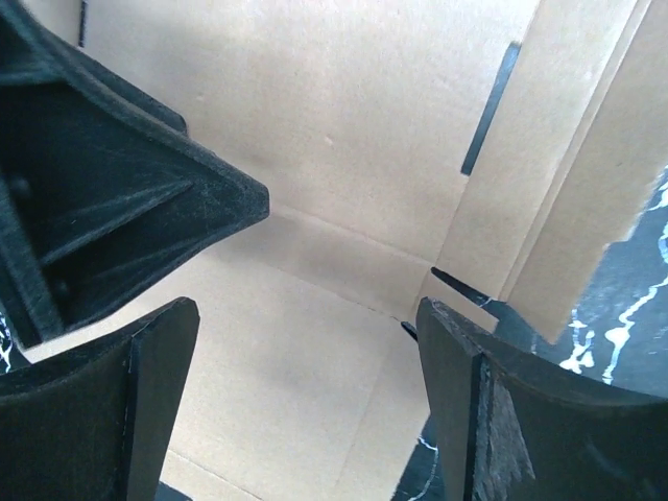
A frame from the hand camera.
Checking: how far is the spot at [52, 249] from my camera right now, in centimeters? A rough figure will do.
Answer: Close to 11 cm.
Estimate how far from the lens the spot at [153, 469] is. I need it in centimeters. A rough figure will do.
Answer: Its depth is about 11 cm.
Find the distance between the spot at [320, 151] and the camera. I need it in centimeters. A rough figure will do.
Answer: The depth is 20 cm.
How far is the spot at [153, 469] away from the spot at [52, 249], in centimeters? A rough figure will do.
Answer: Close to 6 cm.
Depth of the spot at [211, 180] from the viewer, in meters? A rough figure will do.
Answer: 0.14 m, roughly.
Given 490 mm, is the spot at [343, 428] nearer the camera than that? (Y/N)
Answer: Y
